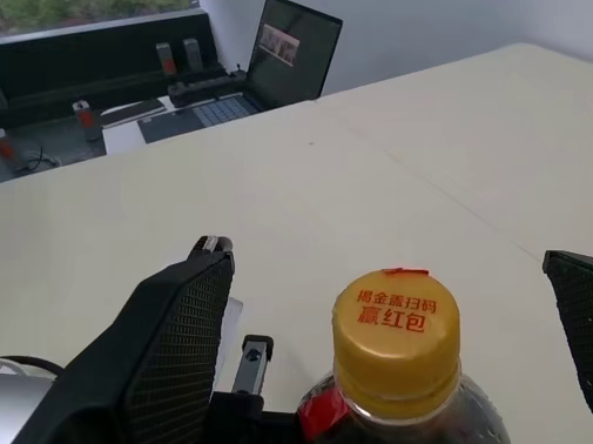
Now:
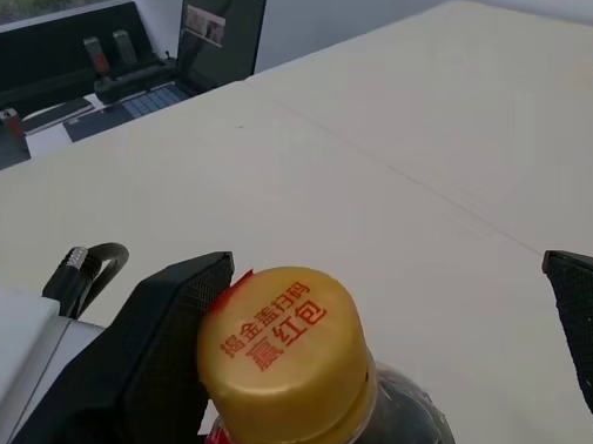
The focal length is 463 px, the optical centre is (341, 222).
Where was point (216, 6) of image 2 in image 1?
[291, 27]
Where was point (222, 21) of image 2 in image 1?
[296, 43]
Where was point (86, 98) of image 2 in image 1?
[160, 99]
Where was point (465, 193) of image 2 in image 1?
[523, 231]
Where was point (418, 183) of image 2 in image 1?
[478, 217]
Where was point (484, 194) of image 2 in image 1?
[541, 234]
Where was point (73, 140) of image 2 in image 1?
[147, 139]
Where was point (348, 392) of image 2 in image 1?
moved
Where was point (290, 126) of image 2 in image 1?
[357, 149]
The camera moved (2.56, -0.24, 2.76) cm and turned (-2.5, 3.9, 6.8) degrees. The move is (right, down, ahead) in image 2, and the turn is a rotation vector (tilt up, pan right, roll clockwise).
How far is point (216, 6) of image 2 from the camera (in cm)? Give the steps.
In image 1: (291, 27)
Lens distortion: small
With the camera's turn undone = (291, 27) rotated by (2.5, -3.9, -6.8) degrees = (233, 10)
Disparity in x = 233 - 216 = 17 px
Pixels from centre = 233 - 341 = -108 px
Depth = (focal length · move right - pixels from centre · move ahead) / disparity = (463 · 2.56 - (-108) · 2.76) / 17 = (1185.28 - (-298.08)) / 17 = 1483.36 / 17 = 87.3 cm
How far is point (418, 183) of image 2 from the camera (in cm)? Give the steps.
In image 1: (478, 217)
Lens distortion: small
With the camera's turn undone = (478, 217) rotated by (2.5, -3.9, -6.8) degrees = (442, 183)
Disparity in x = 442 - 418 = 24 px
Pixels from centre = 442 - 341 = 101 px
Depth = (focal length · move right - pixels from centre · move ahead) / disparity = (463 · 2.56 - 101 · 2.76) / 24 = (1185.28 - 278.76) / 24 = 906.52 / 24 = 37.8 cm
